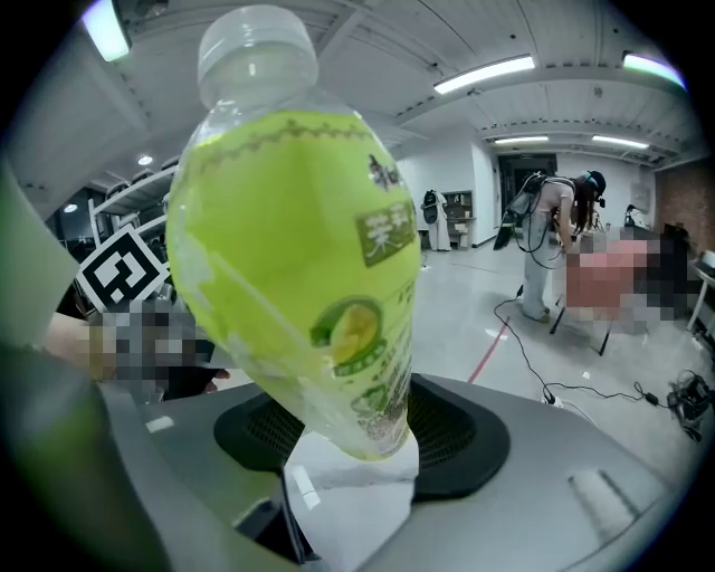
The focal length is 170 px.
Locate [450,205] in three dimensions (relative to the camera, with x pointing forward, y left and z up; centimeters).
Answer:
(338.0, -215.9, 202.9)

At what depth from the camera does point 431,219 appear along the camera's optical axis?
10.562 ft

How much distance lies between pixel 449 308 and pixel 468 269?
1.238 meters

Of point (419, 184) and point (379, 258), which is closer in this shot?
point (379, 258)

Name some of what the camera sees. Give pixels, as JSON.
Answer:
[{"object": "yellow-green drink bottle", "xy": [295, 246]}]

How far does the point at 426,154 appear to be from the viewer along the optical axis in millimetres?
3292

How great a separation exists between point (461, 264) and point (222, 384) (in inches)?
135.95

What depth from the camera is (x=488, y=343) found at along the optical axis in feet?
3.403

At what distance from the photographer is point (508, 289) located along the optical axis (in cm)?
159.8

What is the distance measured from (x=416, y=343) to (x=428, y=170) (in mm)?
4262

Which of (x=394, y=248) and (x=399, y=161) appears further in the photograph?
(x=399, y=161)

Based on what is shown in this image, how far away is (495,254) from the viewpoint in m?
2.782

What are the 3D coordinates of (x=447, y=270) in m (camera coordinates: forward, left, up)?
(2.389, -1.366, 0.325)

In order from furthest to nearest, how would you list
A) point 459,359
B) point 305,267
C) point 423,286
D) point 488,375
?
point 423,286 → point 459,359 → point 488,375 → point 305,267

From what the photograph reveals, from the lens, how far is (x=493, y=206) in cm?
357.9

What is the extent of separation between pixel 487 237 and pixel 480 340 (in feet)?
13.109

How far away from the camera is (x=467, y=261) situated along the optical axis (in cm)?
261.8

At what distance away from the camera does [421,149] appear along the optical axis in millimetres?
3303
